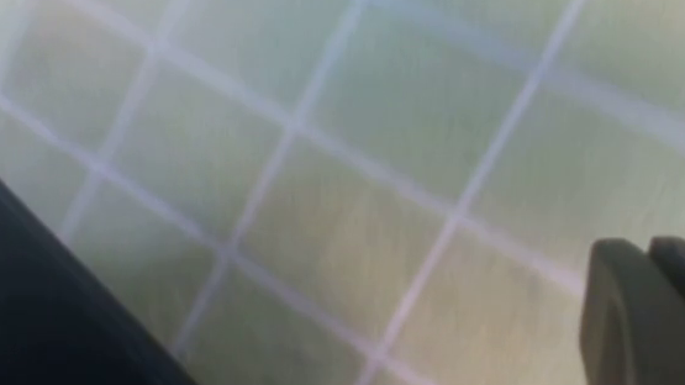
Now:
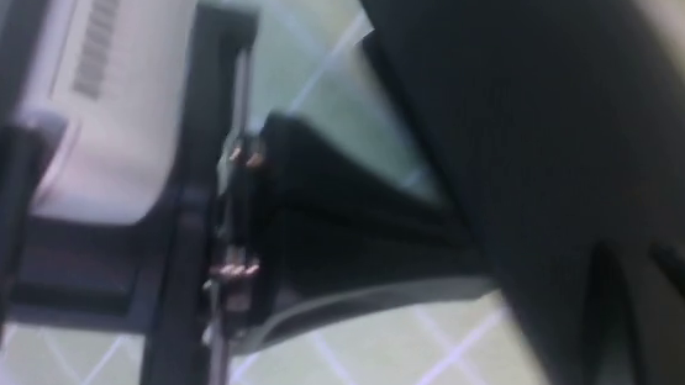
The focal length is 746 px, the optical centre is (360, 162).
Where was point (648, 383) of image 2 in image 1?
on the gripper
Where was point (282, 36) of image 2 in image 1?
out of view
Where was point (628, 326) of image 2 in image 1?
on the gripper
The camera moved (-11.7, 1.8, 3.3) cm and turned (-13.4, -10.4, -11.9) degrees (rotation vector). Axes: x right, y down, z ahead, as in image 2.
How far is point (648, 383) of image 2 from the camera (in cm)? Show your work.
Match in image 1: it moves with the camera, so can't triangulate
Estimated depth: about 7.8 cm
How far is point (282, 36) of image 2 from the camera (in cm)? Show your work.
Match in image 1: out of view, so can't triangulate
Estimated depth: about 28.5 cm
